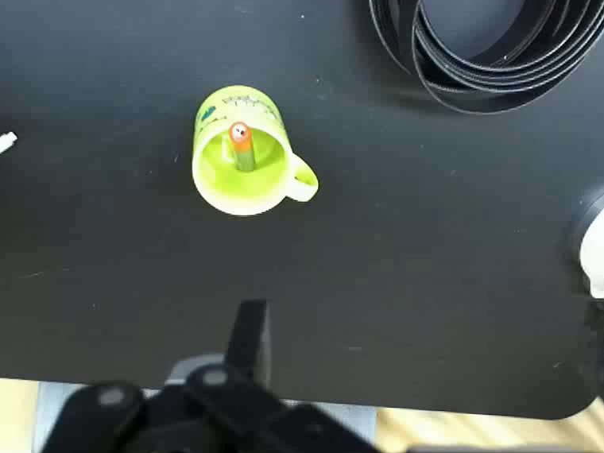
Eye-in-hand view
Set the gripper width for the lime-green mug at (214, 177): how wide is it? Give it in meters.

Just about 0.091 m.

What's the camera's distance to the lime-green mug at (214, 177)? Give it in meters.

0.543 m.

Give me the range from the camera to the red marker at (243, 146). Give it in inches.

The depth is 18.8 in.

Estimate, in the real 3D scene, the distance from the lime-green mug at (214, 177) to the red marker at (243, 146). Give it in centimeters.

My estimate is 7.6 cm.

